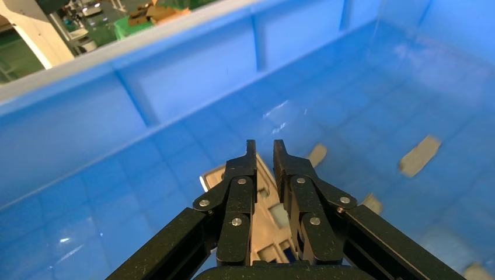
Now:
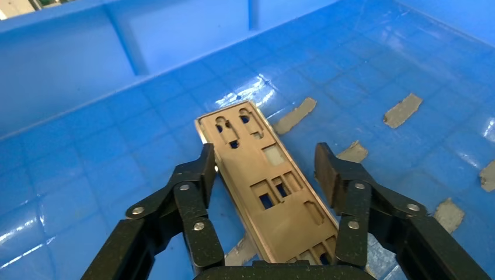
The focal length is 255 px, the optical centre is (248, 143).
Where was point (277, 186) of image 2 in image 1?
[285, 251]
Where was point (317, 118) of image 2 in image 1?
[328, 168]
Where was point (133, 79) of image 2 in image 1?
[144, 130]
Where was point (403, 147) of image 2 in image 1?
[420, 200]
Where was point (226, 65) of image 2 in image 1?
[234, 110]
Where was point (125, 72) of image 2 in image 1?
[136, 124]
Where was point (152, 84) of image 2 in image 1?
[162, 134]
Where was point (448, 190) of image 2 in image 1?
[474, 252]
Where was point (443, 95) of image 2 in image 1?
[464, 136]
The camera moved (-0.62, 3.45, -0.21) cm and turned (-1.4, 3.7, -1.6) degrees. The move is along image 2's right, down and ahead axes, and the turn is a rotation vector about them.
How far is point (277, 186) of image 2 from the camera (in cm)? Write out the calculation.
Same point in image 1: (285, 251)
Lens distortion: small
Without the rotation = (285, 251) rotated by (1.4, -3.7, 1.6) degrees = (265, 244)
Parallax in y = 244 - 186 = 58 px
Pixels from centre = 244 - 143 = 101 px
Depth = (focal length * move down - pixels from centre * move ahead) / parallax = (255 * 3.45 - 101 * (-0.21)) / 58 = (879.75 - (-21.21)) / 58 = 900.96 / 58 = 15.5 cm
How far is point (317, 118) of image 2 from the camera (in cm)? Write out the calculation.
Same point in image 1: (328, 168)
Lens distortion: small
Without the rotation = (328, 168) rotated by (1.4, -3.7, 1.6) degrees = (309, 163)
Parallax in y = 163 - 118 = 45 px
Pixels from centre = 163 - 143 = 20 px
Depth = (focal length * move down - pixels from centre * move ahead) / parallax = (255 * 3.45 - 20 * (-0.21)) / 45 = (879.75 - (-4.2)) / 45 = 883.95 / 45 = 19.6 cm
